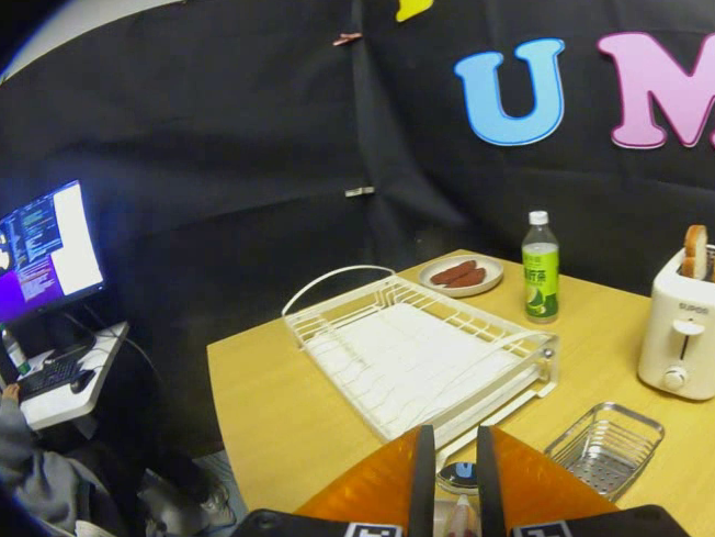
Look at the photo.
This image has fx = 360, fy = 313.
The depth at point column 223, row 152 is 101.9 cm.
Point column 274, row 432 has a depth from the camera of 46.3 cm.
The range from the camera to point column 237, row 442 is 45.4 cm.
